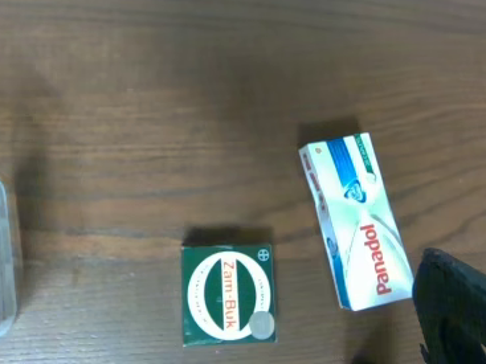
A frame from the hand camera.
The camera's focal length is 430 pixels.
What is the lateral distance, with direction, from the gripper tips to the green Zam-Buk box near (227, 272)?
Right 1.6 centimetres.
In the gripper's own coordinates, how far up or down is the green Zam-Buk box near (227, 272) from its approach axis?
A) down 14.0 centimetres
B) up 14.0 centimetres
A
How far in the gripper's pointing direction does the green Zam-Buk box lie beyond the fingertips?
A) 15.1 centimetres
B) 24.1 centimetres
A
